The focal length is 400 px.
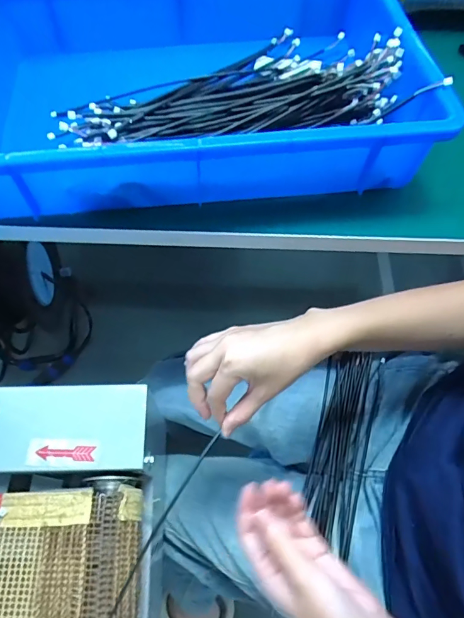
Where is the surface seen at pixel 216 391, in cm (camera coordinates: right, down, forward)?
(-1.4, 6.8, 33.0)

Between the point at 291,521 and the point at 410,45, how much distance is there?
1.441 feet

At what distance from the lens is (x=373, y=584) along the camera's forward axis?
40.3cm

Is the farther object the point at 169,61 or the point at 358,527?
the point at 169,61

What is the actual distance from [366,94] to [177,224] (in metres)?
0.223

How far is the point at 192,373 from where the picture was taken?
0.340 meters

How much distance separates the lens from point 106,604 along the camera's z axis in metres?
0.335

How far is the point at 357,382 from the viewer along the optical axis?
0.497m

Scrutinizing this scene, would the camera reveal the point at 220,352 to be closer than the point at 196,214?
Yes

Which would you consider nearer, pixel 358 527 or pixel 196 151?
pixel 196 151

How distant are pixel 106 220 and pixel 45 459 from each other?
23.8 centimetres

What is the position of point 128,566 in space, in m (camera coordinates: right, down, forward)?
(-0.095, 0.235, 0.356)

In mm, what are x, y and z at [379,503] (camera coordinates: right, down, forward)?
(157, 207, 433)

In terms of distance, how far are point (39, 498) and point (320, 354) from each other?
294 millimetres

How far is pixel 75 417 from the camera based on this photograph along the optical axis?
39.9 cm

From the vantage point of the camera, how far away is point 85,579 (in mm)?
339

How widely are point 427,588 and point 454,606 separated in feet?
0.082

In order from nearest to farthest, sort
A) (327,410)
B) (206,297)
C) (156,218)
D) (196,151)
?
(196,151), (156,218), (327,410), (206,297)

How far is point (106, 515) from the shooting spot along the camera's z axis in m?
0.367

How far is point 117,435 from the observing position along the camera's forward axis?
0.394m

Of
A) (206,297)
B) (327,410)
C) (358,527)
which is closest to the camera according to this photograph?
(358,527)

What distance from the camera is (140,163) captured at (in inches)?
12.63

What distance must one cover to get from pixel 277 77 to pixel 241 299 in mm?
696
